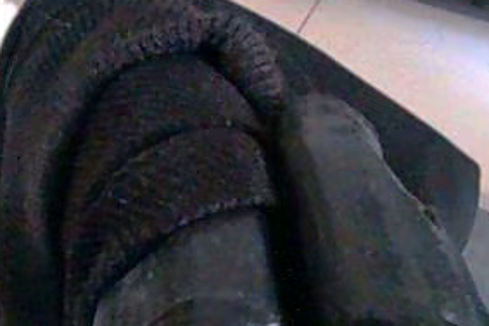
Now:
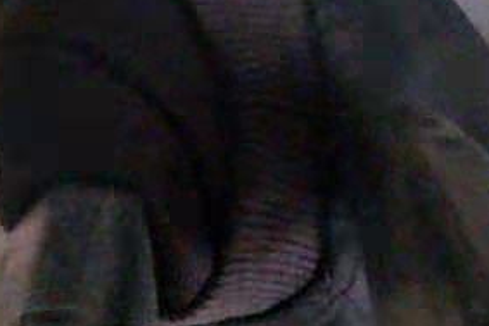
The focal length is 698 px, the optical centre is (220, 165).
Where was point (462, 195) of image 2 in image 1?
on the gripper
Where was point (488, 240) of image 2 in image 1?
on the gripper
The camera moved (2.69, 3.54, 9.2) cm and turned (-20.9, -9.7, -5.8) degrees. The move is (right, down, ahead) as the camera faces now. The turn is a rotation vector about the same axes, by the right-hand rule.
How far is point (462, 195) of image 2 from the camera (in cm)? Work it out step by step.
Same point in image 1: it moves with the camera, so can't triangulate
Estimated depth ~ 7.1 cm
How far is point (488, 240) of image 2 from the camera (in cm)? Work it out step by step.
Same point in image 1: it moves with the camera, so can't triangulate
Estimated depth ~ 6.6 cm
